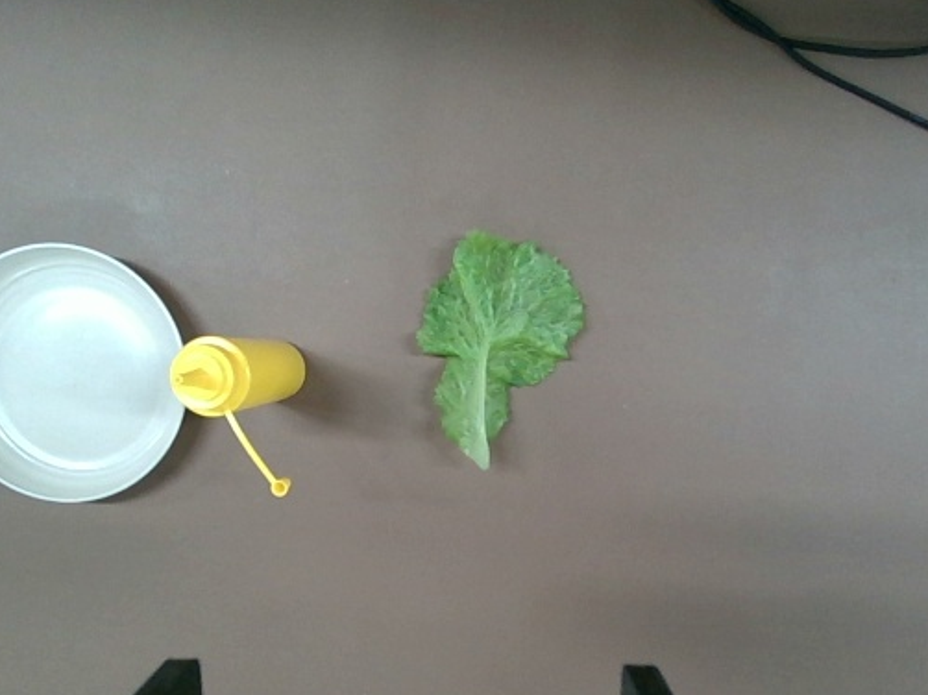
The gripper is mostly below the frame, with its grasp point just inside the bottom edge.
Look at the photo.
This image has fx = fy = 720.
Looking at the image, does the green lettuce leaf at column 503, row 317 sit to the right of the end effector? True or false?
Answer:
true
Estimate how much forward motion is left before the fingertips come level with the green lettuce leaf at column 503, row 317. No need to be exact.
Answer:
about 15 inches
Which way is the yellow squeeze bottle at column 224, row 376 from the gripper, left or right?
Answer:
left
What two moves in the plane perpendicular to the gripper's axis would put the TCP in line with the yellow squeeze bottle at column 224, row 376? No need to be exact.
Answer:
left: 5 inches; up: 2 inches
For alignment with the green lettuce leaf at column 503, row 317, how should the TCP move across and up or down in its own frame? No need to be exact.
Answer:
right: 2 inches; up: 4 inches
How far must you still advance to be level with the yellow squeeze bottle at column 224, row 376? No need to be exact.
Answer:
about 10 inches
